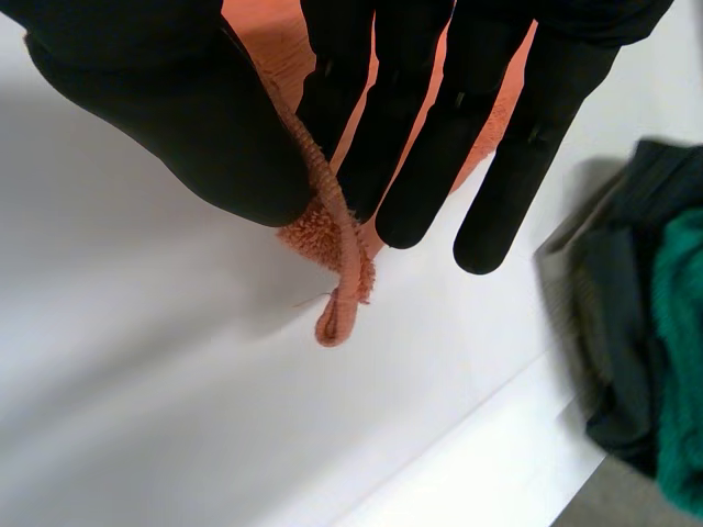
- From pixel column 280, row 323, how far is pixel column 235, row 339 in centimeters? Just the number.
= 2.3
- Work out how far pixel column 280, row 323 is from the camera's viewpoint. [centimeters] Just the number.
= 21.0
- I'd like the distance from the camera to pixel column 554, row 384. [centimeters] Just the number.
= 33.3
- Could you estimate how far pixel column 74, row 215 is from the camera in centimeters? Just the number.
= 16.7
- Please identify which of pixel column 662, row 302 and pixel column 160, row 295 is nearest the camera.
= pixel column 160, row 295
- Need depth of pixel column 491, row 343 from the camera. [centimeters] Just the number.
= 29.3
